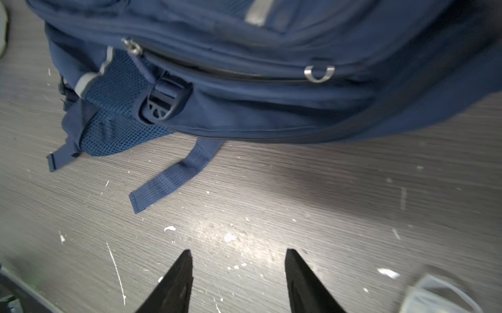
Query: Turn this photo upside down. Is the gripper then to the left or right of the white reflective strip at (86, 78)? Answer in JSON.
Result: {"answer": "left"}
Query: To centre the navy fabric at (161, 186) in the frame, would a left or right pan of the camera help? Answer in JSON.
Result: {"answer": "left"}
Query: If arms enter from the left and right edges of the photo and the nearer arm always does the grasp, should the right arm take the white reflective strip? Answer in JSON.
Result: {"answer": "no"}
